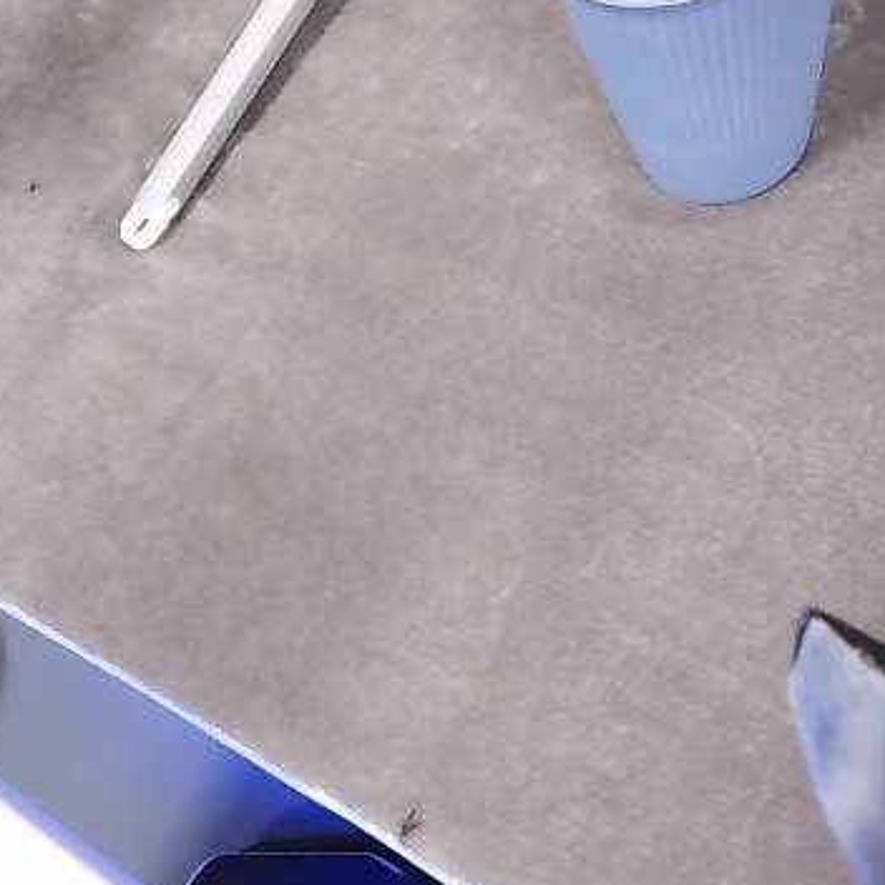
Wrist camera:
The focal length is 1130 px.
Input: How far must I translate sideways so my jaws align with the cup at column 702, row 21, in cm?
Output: right by 7.5 cm
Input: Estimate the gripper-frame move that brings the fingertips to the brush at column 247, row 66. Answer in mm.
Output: left by 63 mm, up by 38 mm and forward by 370 mm
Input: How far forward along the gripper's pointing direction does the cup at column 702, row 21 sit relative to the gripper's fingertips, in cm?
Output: 18.7 cm
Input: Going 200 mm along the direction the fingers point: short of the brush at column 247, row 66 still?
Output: yep
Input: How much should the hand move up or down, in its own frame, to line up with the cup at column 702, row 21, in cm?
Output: up by 6.2 cm
